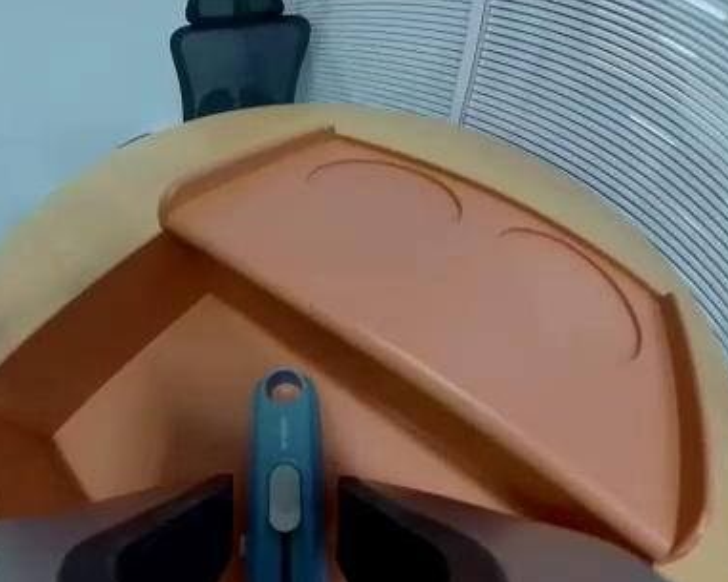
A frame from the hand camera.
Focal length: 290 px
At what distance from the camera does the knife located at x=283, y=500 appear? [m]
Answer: The depth is 0.075m.
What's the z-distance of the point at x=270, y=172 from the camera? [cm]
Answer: It's about 15.5cm away.
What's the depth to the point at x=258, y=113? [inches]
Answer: The depth is 21.0in.
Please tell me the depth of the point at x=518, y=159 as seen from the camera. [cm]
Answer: About 57.4cm.
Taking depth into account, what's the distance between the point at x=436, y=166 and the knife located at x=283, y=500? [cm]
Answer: I get 19.6cm.
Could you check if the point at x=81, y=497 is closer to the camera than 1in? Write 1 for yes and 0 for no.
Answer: 0
